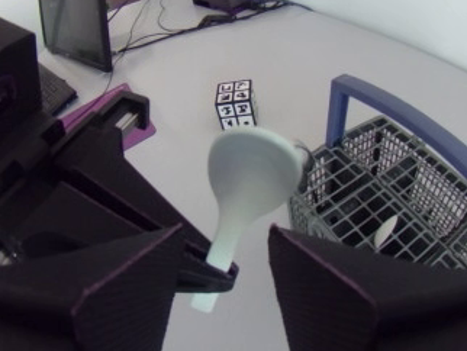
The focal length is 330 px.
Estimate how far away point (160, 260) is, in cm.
9.9
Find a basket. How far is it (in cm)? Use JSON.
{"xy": [393, 170], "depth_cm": 29.8}
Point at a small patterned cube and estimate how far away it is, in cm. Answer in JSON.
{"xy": [235, 100], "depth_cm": 53.2}
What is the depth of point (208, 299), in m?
0.119
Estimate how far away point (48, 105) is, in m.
0.774
